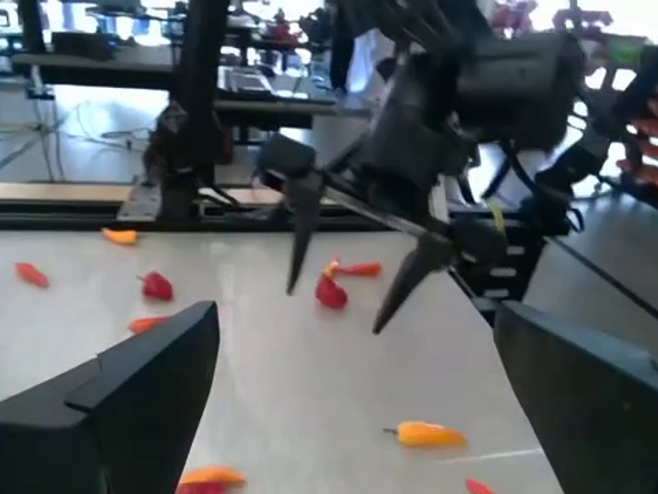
Q: Need depth of pixel (429, 233) from the camera. (in millimeters) Reply in plain English.
A: The distance between the lens and pixel (429, 233) is 319 millimetres.
Q: Is pixel (403, 450) set back farther from the camera than pixel (96, 294)?
A: no
Q: Find the distance between pixel (93, 216) and the camera. (in millimeters) Reply in plain English.
A: Looking through the camera, pixel (93, 216) is about 616 millimetres away.
Q: From where this photo was taken, how far away is pixel (532, 107), in millimeters? Reply in plain English.
A: The camera sees pixel (532, 107) at a depth of 282 millimetres.
Q: Camera-to-pixel (130, 298) range, in millimeters? Reply in plain English.
A: The distance between the lens and pixel (130, 298) is 481 millimetres.
Q: Camera distance of pixel (650, 345), in millimeters? Reply in plain English.
A: From the look of it, pixel (650, 345) is 2014 millimetres from the camera.
